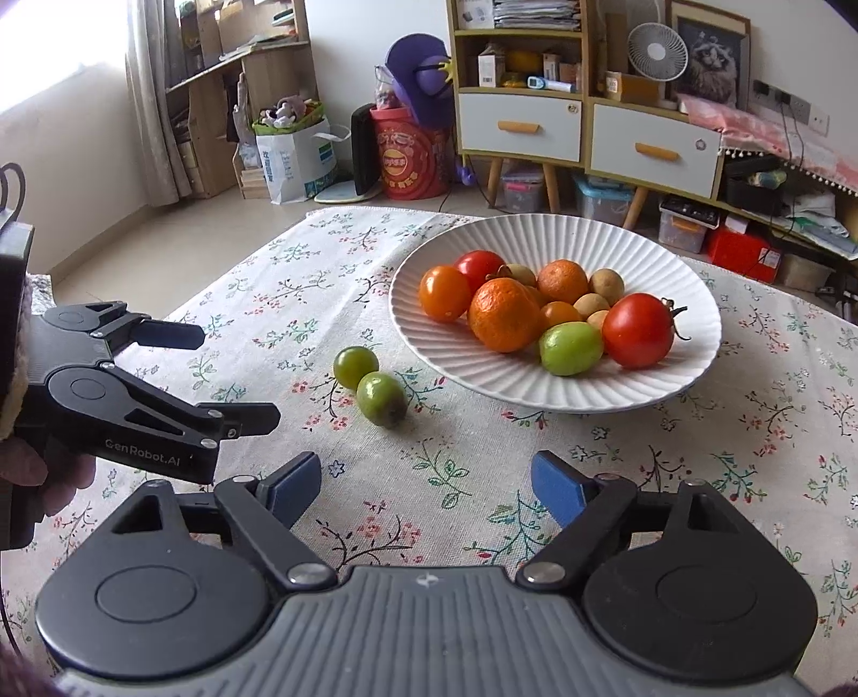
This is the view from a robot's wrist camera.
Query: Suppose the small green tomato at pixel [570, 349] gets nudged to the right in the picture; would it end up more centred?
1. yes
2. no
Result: 2
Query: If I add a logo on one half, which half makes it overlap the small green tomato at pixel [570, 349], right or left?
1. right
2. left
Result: 1
